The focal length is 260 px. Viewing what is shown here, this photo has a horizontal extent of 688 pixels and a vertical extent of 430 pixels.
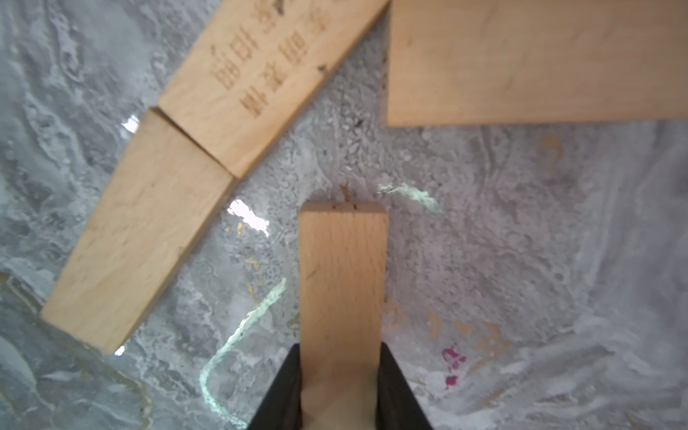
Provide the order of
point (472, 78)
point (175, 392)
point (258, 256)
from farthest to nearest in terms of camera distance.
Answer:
point (175, 392) > point (258, 256) > point (472, 78)

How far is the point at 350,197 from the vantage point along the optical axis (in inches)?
3.25

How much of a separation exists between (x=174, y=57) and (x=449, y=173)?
0.085 m

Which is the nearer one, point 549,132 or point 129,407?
point 549,132

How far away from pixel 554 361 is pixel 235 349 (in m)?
0.131

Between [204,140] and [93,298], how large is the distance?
6.0 centimetres

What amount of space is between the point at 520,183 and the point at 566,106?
25 mm

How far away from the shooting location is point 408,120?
0.204 feet

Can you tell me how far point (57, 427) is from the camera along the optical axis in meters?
0.116

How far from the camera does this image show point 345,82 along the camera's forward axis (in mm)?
71

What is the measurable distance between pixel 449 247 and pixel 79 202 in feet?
0.405

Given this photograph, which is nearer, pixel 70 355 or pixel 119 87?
pixel 119 87

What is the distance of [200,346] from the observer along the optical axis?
10.2 centimetres

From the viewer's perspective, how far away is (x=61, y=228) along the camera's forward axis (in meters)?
0.083

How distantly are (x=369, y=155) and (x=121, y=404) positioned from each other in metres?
0.147

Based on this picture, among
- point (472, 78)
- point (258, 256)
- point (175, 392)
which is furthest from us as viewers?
point (175, 392)

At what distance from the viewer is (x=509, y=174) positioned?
82 mm

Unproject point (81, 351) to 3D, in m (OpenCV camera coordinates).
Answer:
(-0.107, 0.052, 0.101)

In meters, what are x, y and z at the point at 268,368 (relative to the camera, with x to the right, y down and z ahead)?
(-0.032, 0.060, 0.107)

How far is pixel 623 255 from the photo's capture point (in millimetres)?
93

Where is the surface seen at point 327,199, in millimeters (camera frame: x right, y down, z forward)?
(-5, -5, 82)

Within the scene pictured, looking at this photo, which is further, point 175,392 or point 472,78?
point 175,392

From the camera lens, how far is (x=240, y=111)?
5.9 centimetres
